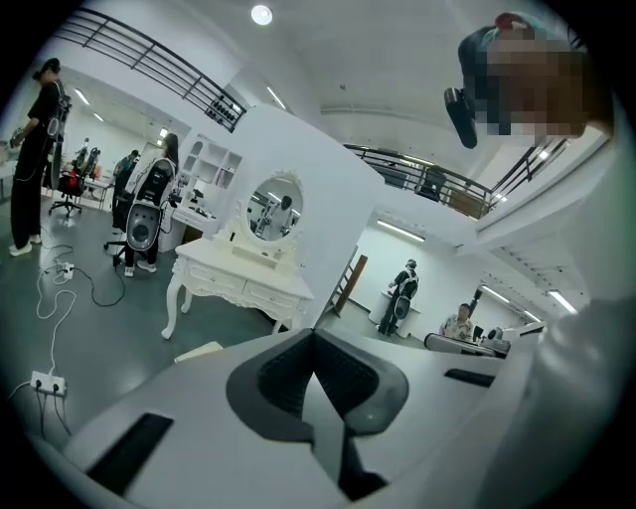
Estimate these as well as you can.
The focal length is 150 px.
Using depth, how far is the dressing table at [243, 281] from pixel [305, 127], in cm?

225.9 cm.

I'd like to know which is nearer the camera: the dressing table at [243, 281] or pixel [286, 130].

The dressing table at [243, 281].

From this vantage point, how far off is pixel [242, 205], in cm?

112.0 cm.

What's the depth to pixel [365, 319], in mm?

3155 mm.

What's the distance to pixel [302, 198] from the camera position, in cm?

126.0 cm.

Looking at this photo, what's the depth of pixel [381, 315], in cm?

312.7 cm.

